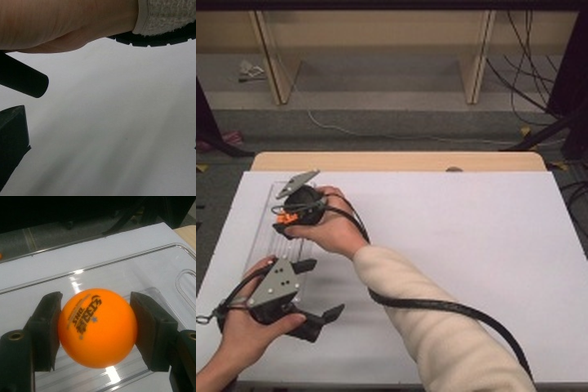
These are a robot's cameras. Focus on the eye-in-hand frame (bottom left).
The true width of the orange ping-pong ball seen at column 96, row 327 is 3.6 cm.
